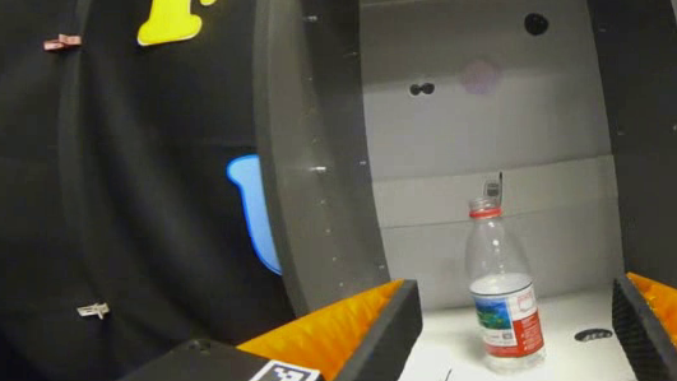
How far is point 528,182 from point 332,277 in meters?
0.303

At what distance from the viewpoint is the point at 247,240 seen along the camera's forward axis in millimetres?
830

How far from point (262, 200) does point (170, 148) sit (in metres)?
0.251

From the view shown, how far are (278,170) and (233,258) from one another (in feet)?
1.921

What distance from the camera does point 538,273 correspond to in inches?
20.64

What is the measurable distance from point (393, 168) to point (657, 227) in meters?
0.350

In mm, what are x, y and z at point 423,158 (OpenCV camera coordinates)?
(116, -49, 546)

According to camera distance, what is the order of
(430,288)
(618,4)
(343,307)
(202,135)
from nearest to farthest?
(343,307), (618,4), (430,288), (202,135)

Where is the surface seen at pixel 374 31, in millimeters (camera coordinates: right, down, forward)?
(41, -254, 542)

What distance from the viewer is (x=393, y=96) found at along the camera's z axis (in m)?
0.546

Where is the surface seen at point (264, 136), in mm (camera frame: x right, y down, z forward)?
(-59, -43, 316)

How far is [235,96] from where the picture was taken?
2.638 feet

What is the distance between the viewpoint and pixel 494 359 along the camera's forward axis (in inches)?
15.37

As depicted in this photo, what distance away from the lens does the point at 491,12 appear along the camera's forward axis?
49.2 cm

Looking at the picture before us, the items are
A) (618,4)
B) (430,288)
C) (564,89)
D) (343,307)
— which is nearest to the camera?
(343,307)

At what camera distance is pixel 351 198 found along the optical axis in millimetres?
478

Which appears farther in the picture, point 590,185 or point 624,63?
point 590,185

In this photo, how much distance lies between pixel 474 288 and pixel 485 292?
0.040 feet

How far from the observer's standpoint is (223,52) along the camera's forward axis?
0.805 meters

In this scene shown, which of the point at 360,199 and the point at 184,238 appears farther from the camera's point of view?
the point at 184,238

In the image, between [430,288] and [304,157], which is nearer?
[304,157]

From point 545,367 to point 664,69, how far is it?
14.93 inches

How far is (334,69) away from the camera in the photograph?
1.490 feet
